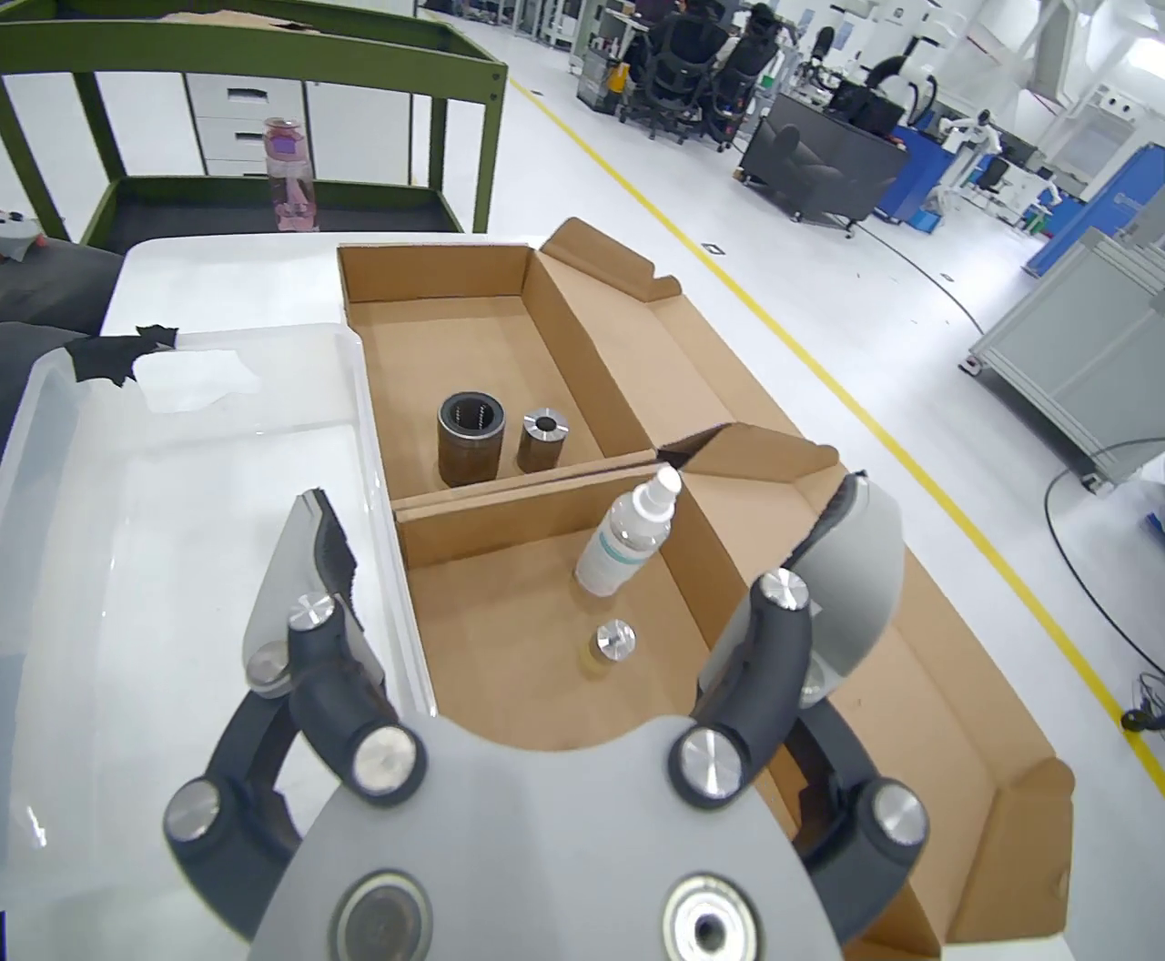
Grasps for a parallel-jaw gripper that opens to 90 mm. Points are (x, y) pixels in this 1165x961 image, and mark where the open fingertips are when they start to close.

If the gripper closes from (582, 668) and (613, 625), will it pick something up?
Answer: No

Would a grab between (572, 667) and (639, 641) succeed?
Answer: Yes

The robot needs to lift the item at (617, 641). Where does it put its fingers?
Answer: [[568, 664], [641, 637]]

